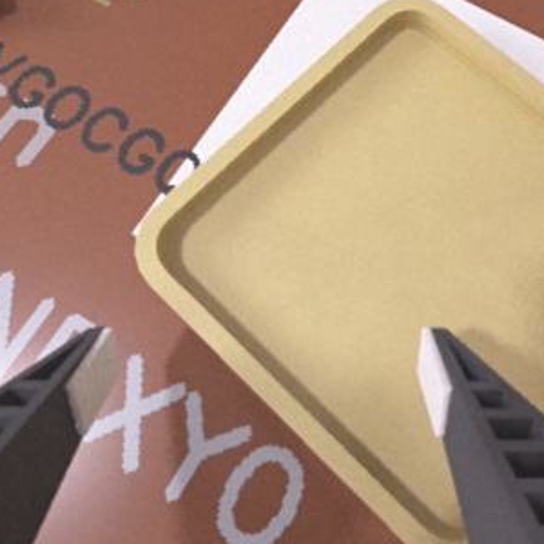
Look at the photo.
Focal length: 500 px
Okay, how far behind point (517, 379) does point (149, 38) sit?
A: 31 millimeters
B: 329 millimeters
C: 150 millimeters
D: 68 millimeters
A
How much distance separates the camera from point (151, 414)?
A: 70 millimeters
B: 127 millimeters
B
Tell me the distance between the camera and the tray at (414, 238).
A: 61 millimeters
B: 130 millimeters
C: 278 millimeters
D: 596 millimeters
B
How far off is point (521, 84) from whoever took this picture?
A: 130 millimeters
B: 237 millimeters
A
